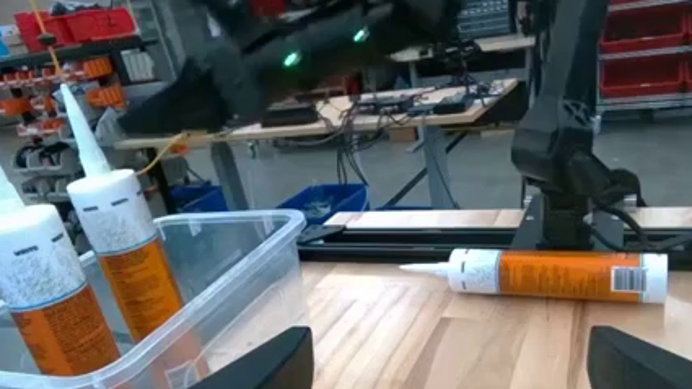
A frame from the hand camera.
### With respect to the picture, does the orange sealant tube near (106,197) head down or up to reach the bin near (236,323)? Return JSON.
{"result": "down"}

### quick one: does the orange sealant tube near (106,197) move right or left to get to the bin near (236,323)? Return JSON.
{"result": "right"}

